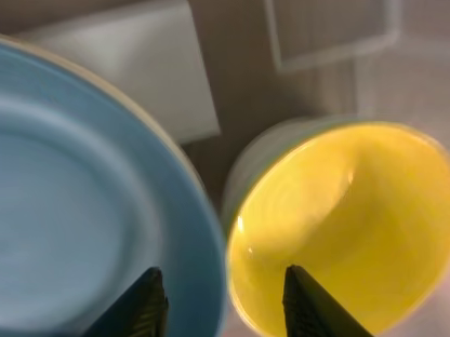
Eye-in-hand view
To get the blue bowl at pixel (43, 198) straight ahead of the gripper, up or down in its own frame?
Down.
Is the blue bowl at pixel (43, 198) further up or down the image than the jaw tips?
Up.
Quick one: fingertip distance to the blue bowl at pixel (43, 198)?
Roughly 12.3 cm.
